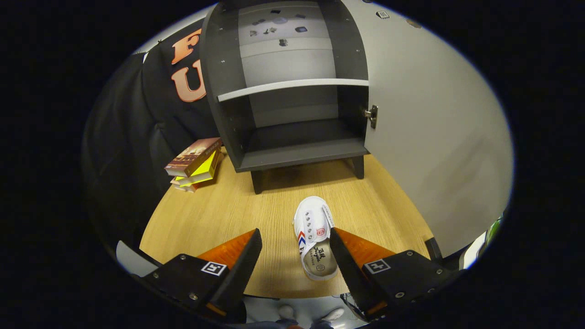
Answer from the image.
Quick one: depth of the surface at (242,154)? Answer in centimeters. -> about 39.8 centimeters
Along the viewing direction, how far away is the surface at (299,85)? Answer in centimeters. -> about 25.3 centimeters
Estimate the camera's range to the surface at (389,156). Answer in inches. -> about 10.5 inches
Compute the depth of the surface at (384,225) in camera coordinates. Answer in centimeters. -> about 30.0 centimeters
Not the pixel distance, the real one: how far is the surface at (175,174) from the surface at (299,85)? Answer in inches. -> about 21.6 inches
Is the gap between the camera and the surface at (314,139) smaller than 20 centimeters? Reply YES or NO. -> NO
